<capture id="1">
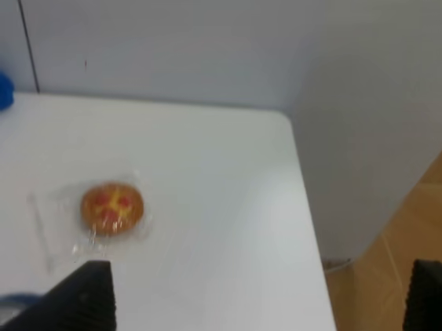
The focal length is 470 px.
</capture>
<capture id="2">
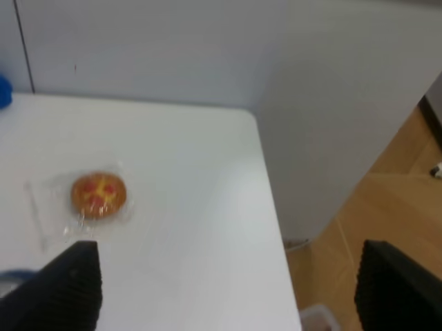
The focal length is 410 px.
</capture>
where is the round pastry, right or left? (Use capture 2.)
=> Left
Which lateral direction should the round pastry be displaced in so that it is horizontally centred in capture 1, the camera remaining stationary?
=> Right
